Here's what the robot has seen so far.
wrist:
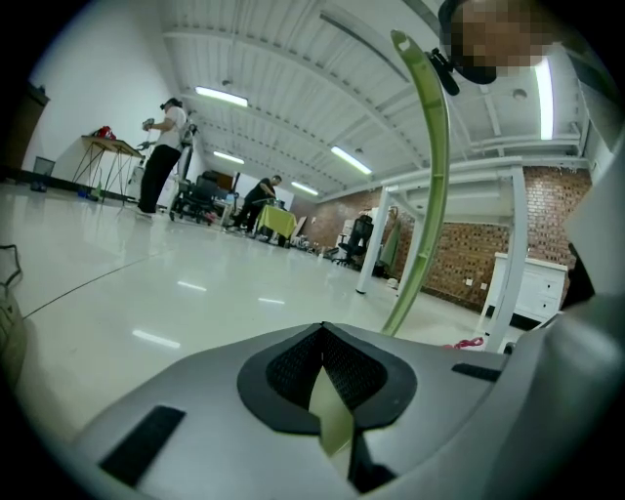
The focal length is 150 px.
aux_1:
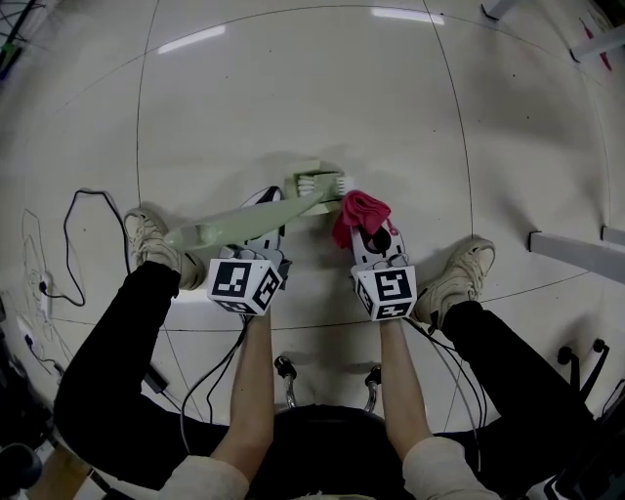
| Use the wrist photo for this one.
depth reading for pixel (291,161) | 458 cm |
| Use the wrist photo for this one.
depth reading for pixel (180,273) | 39 cm |
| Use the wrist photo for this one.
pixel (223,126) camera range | 318 cm |
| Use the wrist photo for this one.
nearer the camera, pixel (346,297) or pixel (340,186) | Pixel (346,297) |
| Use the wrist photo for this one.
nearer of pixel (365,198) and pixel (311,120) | Pixel (311,120) |
